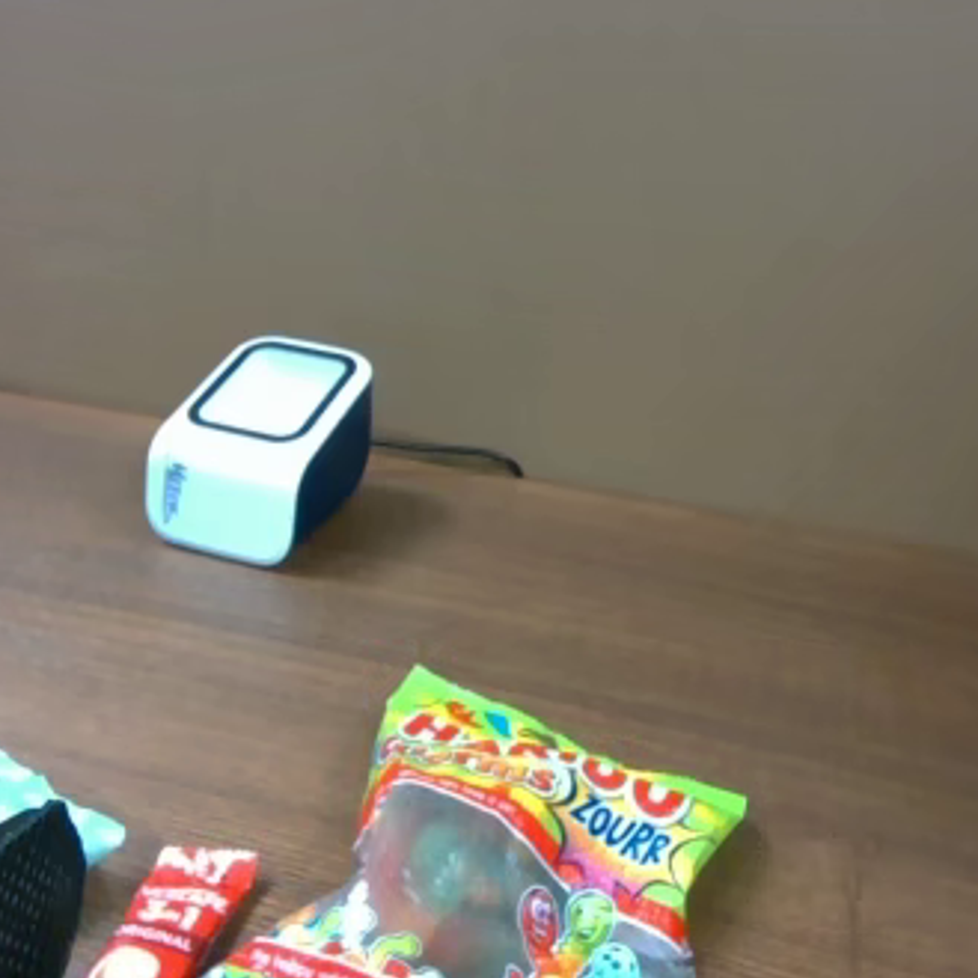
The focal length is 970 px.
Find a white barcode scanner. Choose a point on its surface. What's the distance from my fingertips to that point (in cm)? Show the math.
Where the fingertips would meet: at (542, 859), depth ~ 9.5 cm
White barcode scanner: at (260, 450), depth ~ 49.4 cm
Forward = object depth - fingertip depth = 49.4 - 9.5 = 39.9 cm
Right of the fingertips ~ -14.5 cm
Down from the fingertips ~ -6.3 cm
Total distance = sqrt(forward**2 + right**2 + down**2) = sqrt(39.9**2 + (-14.5)**2 + (-6.3)**2) = 42.9 cm
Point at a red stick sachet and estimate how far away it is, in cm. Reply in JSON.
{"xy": [200, 881], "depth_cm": 30.6}
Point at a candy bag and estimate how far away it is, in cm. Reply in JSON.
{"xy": [497, 937], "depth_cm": 27.5}
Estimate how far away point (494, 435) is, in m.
0.647
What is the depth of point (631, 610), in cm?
50.7
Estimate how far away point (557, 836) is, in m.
0.311
